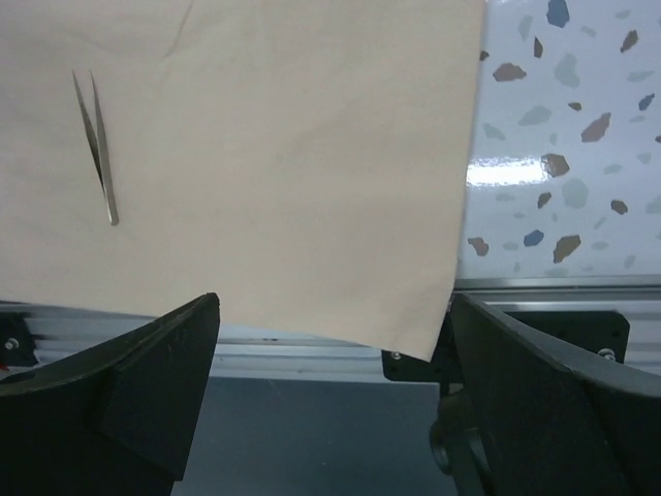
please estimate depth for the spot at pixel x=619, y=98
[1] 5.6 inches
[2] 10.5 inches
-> [2]
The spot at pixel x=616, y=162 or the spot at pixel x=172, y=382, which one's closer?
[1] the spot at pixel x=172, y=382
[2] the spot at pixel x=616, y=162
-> [1]
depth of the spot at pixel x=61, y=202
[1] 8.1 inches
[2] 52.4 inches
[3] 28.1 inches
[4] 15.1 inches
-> [4]
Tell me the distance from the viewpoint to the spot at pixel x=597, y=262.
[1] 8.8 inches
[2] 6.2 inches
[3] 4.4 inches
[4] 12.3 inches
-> [4]
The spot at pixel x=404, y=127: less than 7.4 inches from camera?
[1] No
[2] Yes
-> [1]
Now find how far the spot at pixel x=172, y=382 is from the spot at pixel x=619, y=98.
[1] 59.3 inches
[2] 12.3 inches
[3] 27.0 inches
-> [2]
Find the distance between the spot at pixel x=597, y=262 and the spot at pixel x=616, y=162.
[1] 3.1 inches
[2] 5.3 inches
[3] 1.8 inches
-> [1]
